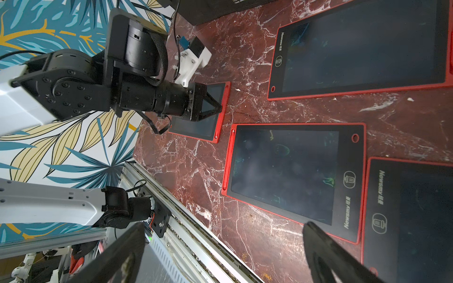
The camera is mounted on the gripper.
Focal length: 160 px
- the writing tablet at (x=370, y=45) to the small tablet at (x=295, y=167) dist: 7.5 inches
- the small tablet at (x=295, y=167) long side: 8.8 inches
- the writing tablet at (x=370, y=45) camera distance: 8.7 inches
